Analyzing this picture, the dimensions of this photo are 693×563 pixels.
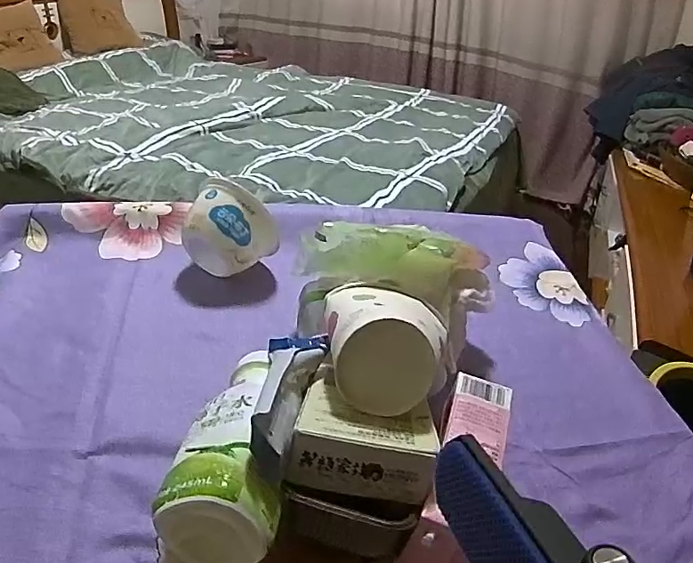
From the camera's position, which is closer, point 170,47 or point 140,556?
point 140,556

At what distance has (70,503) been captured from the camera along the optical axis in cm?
25.8

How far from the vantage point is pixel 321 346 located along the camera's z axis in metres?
0.334

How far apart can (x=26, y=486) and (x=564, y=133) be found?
123.24 inches

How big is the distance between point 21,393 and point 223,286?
208 mm

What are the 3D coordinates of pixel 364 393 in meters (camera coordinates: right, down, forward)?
(0.010, 0.057, 0.280)

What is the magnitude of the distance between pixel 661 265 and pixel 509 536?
1288 millimetres

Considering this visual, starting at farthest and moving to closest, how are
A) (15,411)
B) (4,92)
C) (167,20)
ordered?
(167,20)
(4,92)
(15,411)

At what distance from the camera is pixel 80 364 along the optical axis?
362 mm

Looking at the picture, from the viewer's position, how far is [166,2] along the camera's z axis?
2845mm

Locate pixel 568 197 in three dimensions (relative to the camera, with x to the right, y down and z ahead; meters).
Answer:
(1.317, -0.479, 2.976)

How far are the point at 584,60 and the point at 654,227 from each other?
5.834ft

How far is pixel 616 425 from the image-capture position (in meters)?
0.388

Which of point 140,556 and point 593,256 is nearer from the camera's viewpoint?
point 140,556

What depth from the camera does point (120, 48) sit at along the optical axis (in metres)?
2.359

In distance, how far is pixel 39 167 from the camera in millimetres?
1206

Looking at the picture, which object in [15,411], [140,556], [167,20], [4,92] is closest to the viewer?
[140,556]

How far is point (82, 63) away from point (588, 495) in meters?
2.412

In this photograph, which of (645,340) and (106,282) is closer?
(106,282)

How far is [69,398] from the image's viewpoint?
32.9 centimetres

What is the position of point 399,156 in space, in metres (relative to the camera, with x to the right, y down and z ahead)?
(0.152, -0.331, 1.441)

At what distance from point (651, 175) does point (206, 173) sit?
1.656m

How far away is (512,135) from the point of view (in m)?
2.177
